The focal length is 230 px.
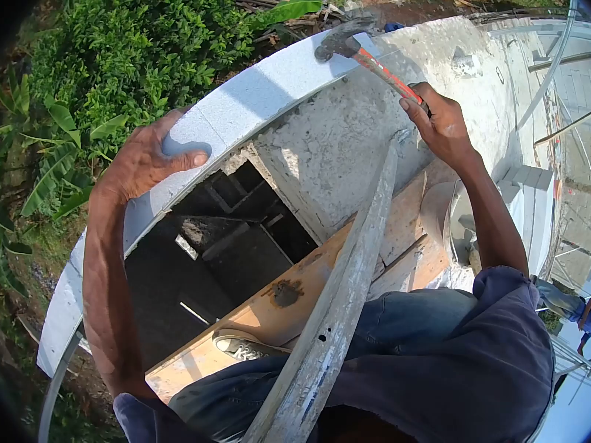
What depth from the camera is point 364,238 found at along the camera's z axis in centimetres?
24.1

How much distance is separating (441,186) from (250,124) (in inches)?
22.02

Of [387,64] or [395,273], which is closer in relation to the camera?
[387,64]

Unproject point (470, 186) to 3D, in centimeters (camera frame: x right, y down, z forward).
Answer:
(24.4, -5.0, 24.6)

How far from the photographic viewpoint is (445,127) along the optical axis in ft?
0.733

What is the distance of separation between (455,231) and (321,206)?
14.22 inches

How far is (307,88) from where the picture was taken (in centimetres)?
26.4

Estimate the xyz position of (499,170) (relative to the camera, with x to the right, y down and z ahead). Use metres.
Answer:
(1.050, -0.272, 0.795)

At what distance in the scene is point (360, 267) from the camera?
0.710ft

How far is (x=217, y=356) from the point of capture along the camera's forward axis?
1.916 feet

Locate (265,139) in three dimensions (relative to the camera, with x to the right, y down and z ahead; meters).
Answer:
(-0.075, -0.203, 0.536)

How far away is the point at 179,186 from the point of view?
25.7cm

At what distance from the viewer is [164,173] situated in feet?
0.737

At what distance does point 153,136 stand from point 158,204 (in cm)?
8.7

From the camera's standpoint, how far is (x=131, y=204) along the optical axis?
24.4 centimetres

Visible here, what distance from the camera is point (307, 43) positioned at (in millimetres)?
244

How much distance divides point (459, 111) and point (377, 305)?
0.317 meters

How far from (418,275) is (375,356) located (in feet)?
1.647

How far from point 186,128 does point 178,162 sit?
0.153 feet

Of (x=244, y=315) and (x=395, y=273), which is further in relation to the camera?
(x=395, y=273)

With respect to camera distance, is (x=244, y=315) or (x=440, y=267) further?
(x=440, y=267)
